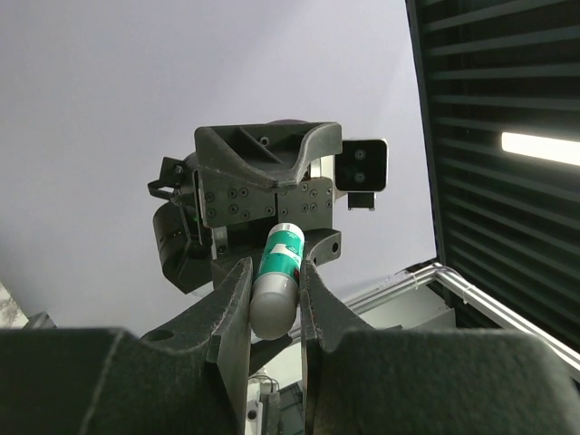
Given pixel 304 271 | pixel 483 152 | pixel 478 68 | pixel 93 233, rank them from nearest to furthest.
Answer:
pixel 304 271
pixel 93 233
pixel 478 68
pixel 483 152

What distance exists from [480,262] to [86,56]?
9.522ft

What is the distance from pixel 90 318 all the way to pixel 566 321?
280.1 cm

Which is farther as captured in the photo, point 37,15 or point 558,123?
point 558,123

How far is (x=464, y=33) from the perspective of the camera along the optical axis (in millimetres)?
2159

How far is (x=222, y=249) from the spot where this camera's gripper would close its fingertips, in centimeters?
9.3

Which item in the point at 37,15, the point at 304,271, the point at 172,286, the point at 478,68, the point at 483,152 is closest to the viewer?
the point at 304,271

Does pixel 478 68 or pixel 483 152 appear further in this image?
pixel 483 152

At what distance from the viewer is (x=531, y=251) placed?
2.299 m

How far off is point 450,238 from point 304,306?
3.240 metres

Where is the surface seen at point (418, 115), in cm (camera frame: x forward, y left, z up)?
(81.2, -28.7, 24.4)

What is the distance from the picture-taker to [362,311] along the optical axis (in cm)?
95.0

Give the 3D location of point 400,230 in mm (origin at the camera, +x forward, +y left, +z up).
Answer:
(913, -275, -23)

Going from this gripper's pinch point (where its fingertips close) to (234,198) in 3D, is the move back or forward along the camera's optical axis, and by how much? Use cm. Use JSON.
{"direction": "forward", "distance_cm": 7.3}

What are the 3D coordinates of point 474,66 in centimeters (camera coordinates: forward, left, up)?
(217.3, -112.0, 95.9)

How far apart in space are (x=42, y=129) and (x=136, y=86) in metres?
0.186

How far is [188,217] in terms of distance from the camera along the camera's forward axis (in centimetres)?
32.2

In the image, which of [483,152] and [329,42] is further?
[483,152]

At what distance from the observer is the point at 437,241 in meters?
3.104

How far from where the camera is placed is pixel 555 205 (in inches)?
81.56

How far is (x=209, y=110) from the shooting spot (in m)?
0.700

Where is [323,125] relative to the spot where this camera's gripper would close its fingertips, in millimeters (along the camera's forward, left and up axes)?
(81, -27, 81)

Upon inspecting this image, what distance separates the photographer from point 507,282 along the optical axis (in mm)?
2617

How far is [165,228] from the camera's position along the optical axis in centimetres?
33.3

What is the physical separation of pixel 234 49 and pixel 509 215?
2.369 metres

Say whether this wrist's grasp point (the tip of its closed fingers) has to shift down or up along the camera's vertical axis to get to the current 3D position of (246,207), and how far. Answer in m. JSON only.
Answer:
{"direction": "up", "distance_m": 0.028}

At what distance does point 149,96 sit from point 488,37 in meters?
2.125
